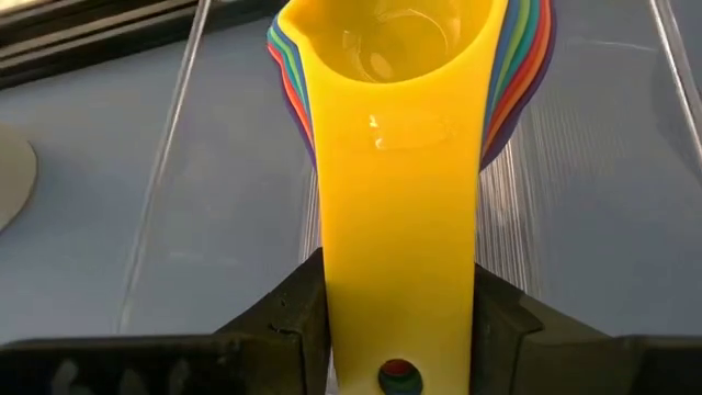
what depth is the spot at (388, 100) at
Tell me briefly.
Somewhere near 2.9 inches.
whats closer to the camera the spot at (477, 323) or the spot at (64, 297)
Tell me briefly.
The spot at (477, 323), by the look of it.
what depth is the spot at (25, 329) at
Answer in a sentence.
The camera is 8.3 inches from the spot at (25, 329).
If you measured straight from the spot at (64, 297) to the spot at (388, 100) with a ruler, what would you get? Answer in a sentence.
I'd say 9.6 inches.
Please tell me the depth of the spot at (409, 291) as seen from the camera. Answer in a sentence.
It's about 3.0 inches away.
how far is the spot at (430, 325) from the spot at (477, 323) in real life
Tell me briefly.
approx 0.4 inches
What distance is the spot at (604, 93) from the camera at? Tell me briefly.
Somewhere near 7.5 inches.
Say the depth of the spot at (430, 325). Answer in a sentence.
It's about 3.1 inches away.
